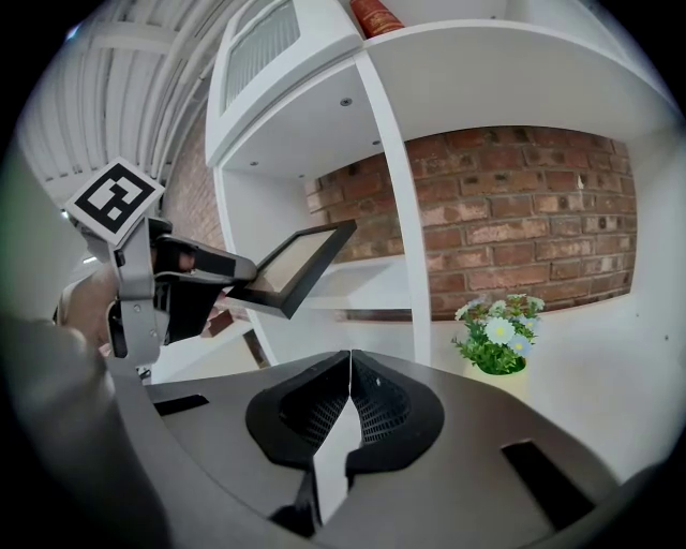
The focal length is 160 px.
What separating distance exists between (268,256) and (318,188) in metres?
0.354

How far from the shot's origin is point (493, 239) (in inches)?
12.19

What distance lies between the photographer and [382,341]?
1.370ft

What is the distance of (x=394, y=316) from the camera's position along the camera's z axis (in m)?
0.479

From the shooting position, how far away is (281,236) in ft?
1.043

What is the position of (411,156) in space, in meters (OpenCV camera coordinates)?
(0.148, -0.293, 0.334)

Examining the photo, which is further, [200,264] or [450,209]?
[450,209]

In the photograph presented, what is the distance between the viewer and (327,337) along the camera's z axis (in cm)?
42.2

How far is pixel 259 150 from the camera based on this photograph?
195 mm

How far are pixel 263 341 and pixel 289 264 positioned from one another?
0.638 feet

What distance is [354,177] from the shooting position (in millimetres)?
409

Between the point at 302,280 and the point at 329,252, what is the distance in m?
0.048

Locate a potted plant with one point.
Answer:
(497,335)

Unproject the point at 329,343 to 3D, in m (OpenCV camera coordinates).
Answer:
(-0.060, 0.192, 0.425)

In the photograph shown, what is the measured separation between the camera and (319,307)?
180 millimetres

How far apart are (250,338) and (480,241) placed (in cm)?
114.7

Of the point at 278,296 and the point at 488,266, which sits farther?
the point at 488,266

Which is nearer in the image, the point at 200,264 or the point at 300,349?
the point at 200,264
